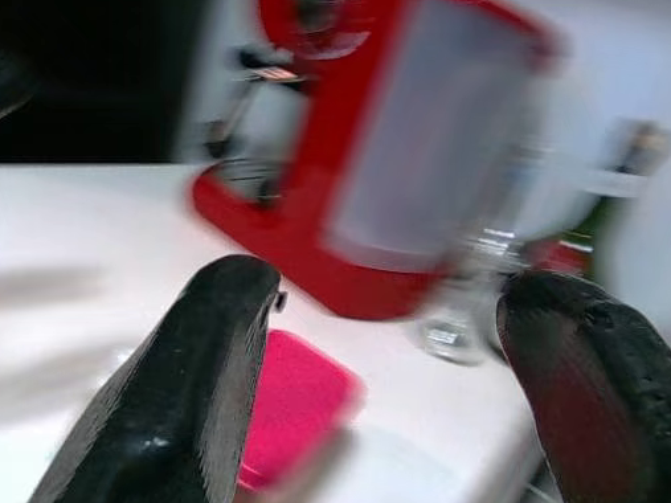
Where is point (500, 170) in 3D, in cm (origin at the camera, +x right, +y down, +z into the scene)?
(14.5, -7.1, 46.5)

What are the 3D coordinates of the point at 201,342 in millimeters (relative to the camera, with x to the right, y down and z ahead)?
(-17, 11, 68)

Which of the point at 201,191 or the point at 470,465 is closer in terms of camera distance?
the point at 470,465

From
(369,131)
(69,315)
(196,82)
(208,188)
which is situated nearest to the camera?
(69,315)

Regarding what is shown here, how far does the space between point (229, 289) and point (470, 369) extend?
0.411 meters

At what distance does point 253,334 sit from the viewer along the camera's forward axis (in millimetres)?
83

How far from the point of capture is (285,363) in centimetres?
26.8

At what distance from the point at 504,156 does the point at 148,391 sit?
44.3cm

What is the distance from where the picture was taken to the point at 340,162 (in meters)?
0.436

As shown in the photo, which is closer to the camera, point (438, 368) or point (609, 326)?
point (609, 326)

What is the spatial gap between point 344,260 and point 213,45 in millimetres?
566

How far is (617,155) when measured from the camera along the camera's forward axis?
0.445 meters

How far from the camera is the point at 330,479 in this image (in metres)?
0.284

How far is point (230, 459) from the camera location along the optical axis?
75 millimetres

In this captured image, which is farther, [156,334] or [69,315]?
[69,315]

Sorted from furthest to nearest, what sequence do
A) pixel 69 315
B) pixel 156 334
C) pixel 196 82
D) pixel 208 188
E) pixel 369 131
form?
1. pixel 196 82
2. pixel 208 188
3. pixel 369 131
4. pixel 69 315
5. pixel 156 334

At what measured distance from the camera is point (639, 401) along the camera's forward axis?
0.200 ft

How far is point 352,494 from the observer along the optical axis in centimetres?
28.0

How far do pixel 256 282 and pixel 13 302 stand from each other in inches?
11.41

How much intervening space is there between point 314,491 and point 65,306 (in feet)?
0.604

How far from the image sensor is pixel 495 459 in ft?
1.160

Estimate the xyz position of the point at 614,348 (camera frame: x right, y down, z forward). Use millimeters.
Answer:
(35, 12, 68)
